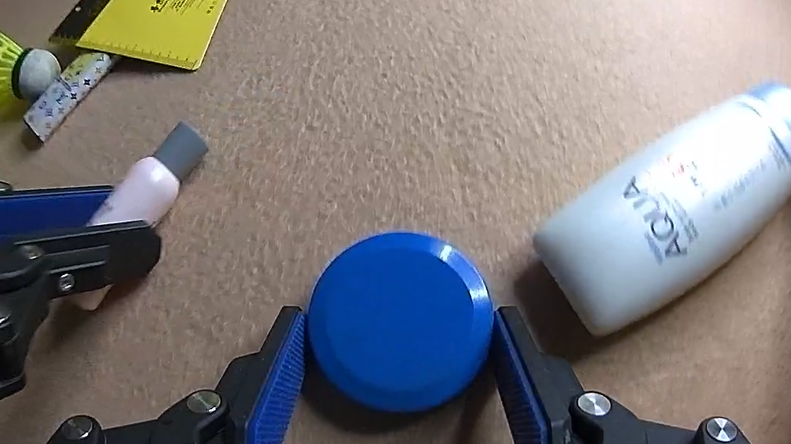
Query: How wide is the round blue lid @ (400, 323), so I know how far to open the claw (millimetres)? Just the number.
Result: 48
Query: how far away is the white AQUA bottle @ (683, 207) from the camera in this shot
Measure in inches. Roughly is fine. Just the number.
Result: 4
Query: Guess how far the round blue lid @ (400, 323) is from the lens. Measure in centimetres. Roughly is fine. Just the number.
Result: 11
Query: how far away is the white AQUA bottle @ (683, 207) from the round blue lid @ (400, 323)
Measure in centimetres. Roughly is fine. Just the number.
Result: 9
